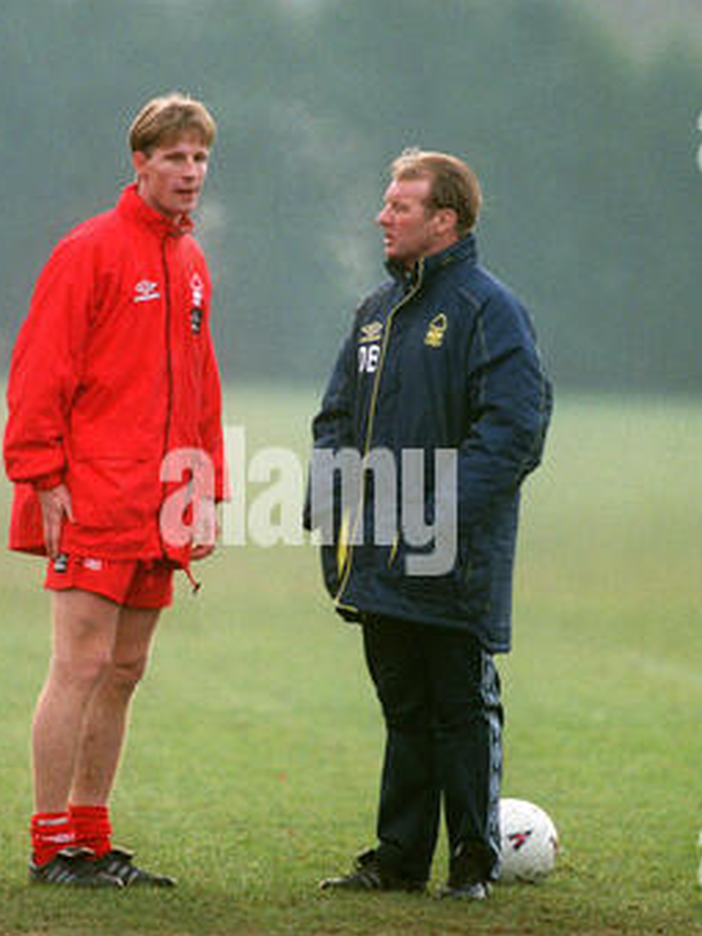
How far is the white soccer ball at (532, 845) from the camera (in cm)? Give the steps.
Edges: (528, 800), (528, 882)
Real size ~ 23.3 cm
Size in the image = 882 - 800 = 82 px
Focal length ~ 4130 px
Depth = focal length * real size / size in the image = 4130 * 23.3 / 82 = 1173.5 cm
